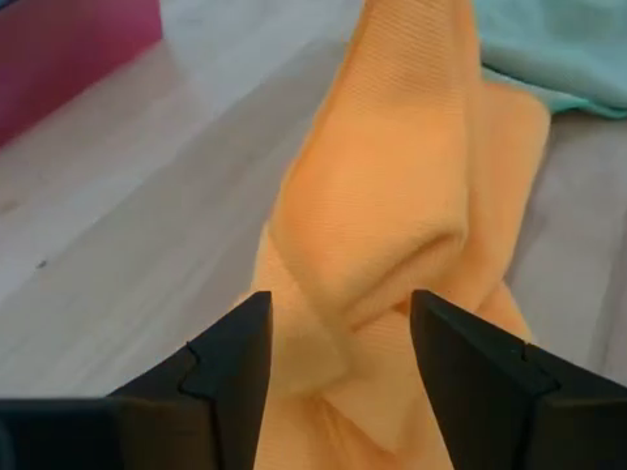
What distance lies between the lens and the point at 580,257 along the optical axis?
210 mm

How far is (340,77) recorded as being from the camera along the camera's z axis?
172 mm

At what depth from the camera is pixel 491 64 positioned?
27.8 centimetres

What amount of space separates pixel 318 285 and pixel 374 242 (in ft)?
0.077

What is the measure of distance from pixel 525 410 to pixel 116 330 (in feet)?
0.569

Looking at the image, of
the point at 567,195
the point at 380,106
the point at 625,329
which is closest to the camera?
the point at 380,106

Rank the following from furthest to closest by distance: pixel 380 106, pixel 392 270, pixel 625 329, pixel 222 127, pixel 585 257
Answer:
1. pixel 222 127
2. pixel 585 257
3. pixel 625 329
4. pixel 380 106
5. pixel 392 270

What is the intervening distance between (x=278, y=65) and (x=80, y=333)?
22.4 cm

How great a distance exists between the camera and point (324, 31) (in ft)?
1.108

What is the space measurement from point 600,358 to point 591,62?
202 millimetres

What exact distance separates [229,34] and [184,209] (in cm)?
18.3

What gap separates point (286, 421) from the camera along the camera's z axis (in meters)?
0.156

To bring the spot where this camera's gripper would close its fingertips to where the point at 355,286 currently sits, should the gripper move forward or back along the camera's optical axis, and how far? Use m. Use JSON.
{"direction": "forward", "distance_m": 0.027}

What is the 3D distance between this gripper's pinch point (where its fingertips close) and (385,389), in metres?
0.052

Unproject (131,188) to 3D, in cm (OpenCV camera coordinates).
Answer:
(-10.4, -2.6, 23.8)

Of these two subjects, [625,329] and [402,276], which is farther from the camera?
[625,329]

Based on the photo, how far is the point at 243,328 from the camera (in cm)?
8.1

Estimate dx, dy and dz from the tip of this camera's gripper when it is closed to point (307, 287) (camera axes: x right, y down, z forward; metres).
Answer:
(-0.010, -0.003, 0.027)

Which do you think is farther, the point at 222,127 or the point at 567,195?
the point at 222,127

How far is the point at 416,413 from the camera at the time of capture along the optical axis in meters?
0.152

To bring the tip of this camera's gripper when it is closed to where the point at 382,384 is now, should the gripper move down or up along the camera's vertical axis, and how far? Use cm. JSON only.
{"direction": "down", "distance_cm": 3.2}

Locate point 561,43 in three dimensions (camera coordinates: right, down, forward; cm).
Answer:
(17.1, -13.2, 29.4)

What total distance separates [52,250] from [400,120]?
182 mm

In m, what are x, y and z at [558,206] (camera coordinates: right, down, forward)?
(0.132, -0.015, 0.230)

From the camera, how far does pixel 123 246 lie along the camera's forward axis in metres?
0.214

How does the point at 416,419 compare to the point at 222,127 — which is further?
the point at 222,127

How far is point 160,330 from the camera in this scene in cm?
18.7
